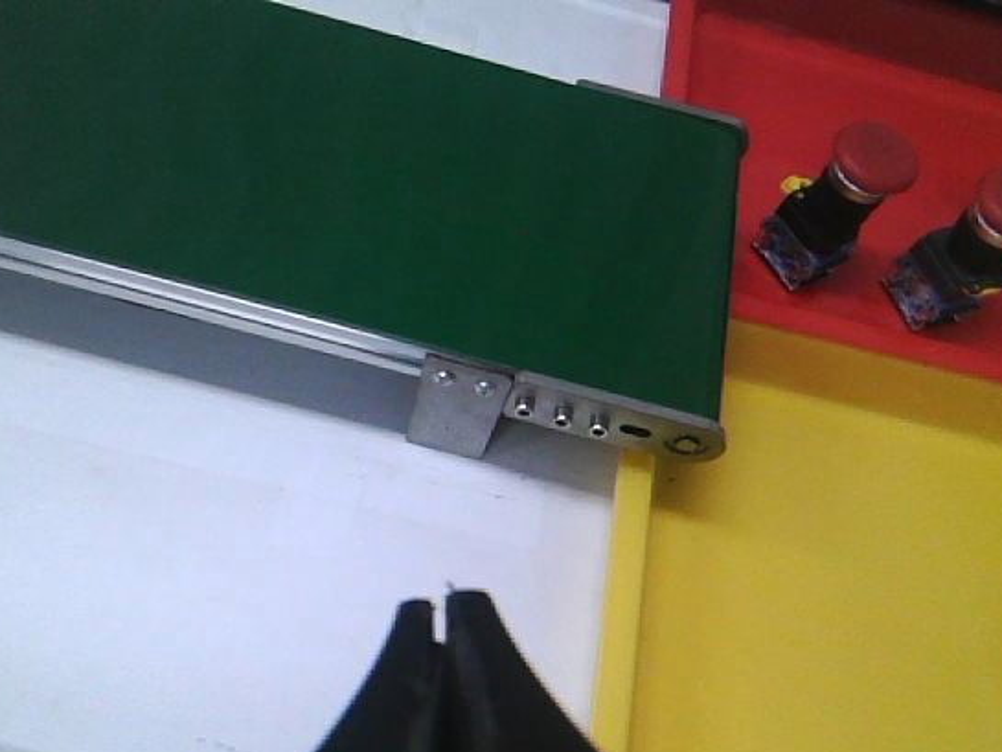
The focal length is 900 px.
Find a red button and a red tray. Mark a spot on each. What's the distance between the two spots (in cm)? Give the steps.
Red button: pixel (876, 157), depth ≈ 38.8 cm
Red tray: pixel (933, 68), depth ≈ 53.6 cm
Offset across the image ≈ 14.1 cm
Depth offset = 53.6 - 38.8 = 14.8 cm
Straight-line distance = sqrt(offset across the image^2 + depth offset^2) = sqrt(14.1^2 + 14.8^2) = 20.4 cm
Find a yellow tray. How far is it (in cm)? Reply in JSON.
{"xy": [815, 684], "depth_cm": 35.6}
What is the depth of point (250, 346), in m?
0.394
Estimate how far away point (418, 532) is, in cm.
36.5
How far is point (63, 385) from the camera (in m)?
0.374
